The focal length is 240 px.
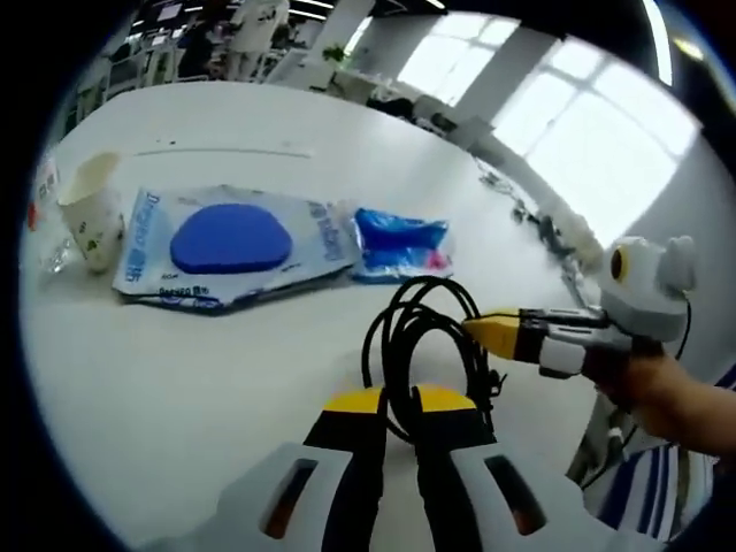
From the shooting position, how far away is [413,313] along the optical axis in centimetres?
15.9

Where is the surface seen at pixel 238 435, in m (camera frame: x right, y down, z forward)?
(-0.093, 0.091, 0.105)

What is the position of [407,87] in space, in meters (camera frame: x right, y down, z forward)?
(0.242, -3.002, 2.846)

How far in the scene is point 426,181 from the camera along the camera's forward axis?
0.491 m

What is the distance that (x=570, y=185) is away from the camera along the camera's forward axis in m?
1.584

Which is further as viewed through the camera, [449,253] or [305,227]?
[449,253]

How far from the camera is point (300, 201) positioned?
0.776ft

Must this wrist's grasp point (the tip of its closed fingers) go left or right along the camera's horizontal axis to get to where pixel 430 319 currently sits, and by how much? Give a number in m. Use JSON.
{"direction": "right", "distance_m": 0.029}

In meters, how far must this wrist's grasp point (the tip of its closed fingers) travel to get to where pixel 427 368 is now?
0.091

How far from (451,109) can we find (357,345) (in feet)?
10.818

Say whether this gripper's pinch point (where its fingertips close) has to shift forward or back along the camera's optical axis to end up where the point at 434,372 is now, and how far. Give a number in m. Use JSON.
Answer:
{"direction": "forward", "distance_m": 0.082}

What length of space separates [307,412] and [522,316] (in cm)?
16.6

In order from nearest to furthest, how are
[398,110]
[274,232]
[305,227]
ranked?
[274,232]
[305,227]
[398,110]

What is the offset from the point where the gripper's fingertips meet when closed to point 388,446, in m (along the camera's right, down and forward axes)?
(0.000, 0.065, 0.022)

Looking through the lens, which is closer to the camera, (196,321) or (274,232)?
(196,321)

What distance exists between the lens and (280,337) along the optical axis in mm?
160

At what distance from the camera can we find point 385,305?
228 mm

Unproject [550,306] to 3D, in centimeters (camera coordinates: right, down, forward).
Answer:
(33.5, 4.7, 43.8)

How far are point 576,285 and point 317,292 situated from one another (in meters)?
0.840

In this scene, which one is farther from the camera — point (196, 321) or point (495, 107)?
point (495, 107)

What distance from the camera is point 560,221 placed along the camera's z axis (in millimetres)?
1042

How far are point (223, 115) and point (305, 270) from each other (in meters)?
0.430

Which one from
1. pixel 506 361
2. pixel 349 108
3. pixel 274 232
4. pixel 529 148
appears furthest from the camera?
pixel 529 148

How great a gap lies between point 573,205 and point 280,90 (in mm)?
2205

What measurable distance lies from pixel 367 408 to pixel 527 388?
0.854 feet

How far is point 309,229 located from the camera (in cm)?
22.2

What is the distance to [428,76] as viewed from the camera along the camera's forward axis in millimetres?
2637
